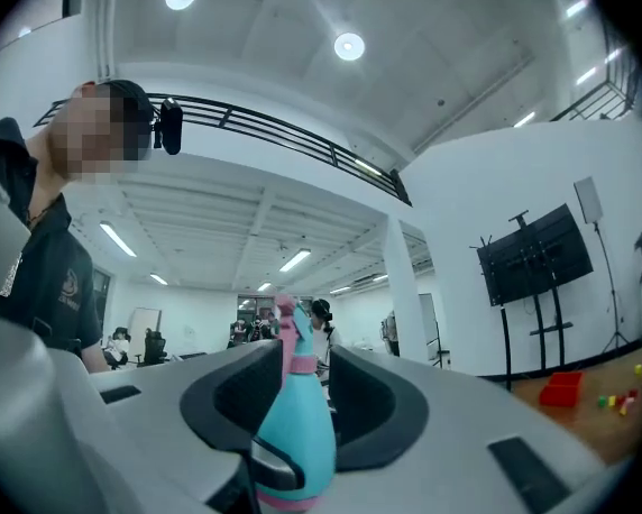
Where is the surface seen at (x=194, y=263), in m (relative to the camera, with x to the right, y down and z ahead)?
(-2.784, 0.127, 3.194)

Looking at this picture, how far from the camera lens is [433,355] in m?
2.659

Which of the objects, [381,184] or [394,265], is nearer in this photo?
[394,265]

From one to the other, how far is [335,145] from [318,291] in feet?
14.074

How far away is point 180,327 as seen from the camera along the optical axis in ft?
12.417

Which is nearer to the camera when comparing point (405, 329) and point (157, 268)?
point (405, 329)

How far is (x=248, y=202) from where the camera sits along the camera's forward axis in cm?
188.2

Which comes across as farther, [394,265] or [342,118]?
[342,118]

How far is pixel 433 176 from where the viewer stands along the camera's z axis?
220.9 centimetres

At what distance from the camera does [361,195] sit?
185.5 centimetres

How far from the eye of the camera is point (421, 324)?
165.3 cm

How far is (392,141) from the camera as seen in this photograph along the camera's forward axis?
11.484 feet

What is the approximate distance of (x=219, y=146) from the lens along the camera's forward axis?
1143mm

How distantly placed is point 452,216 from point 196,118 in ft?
11.027

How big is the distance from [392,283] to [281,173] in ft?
5.413

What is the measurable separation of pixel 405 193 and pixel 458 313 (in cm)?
207.3

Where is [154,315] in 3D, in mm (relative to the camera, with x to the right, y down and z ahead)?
(-4822, 1714, 3485)

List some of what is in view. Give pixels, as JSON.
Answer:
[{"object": "bottle", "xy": [297, 424]}]
